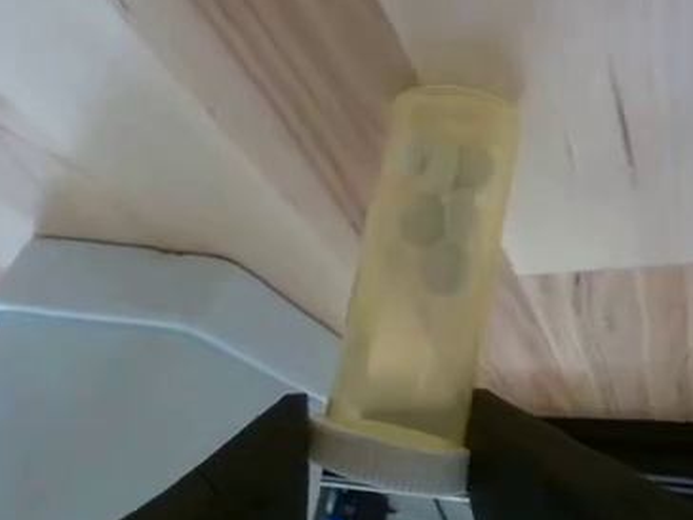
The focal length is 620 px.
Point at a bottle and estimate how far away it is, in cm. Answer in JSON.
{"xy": [429, 265], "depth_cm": 9.9}
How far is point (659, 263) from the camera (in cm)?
14.3
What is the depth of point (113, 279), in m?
0.191
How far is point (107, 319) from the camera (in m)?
0.185
